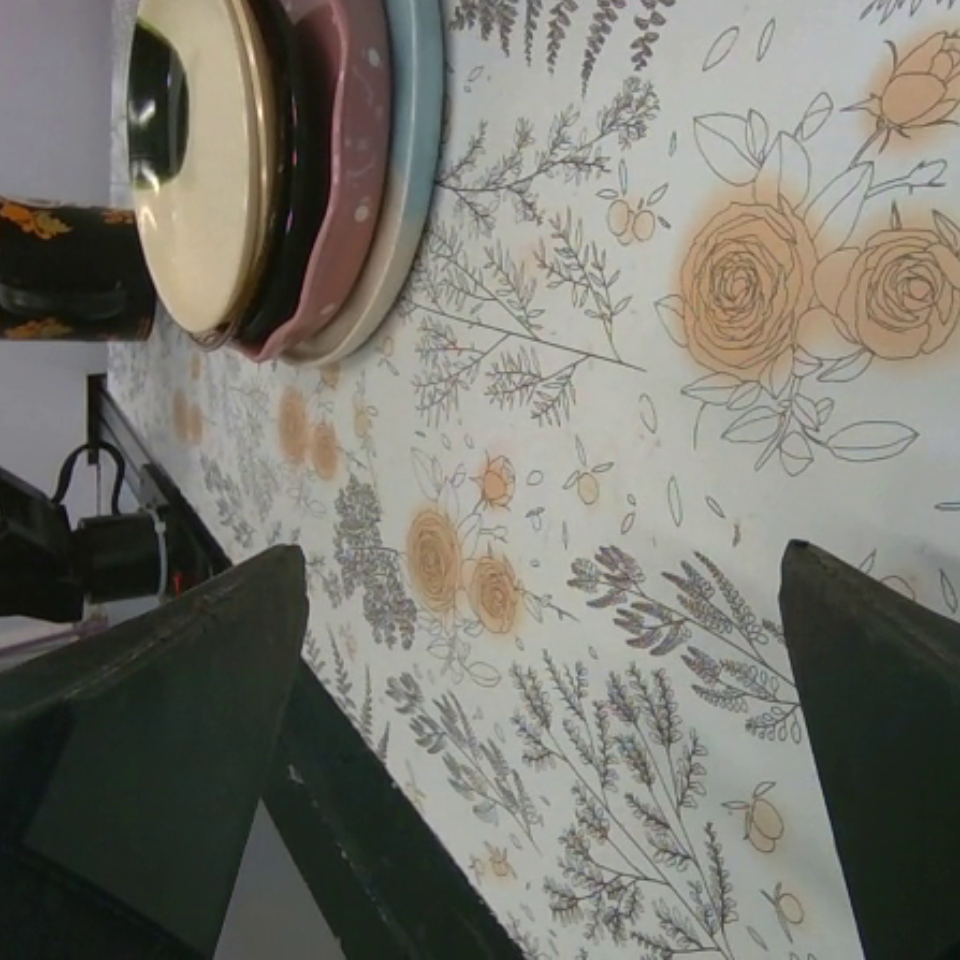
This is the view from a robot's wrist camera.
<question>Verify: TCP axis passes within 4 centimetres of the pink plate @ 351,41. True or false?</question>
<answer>False</answer>
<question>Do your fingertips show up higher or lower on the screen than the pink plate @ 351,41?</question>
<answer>Lower</answer>
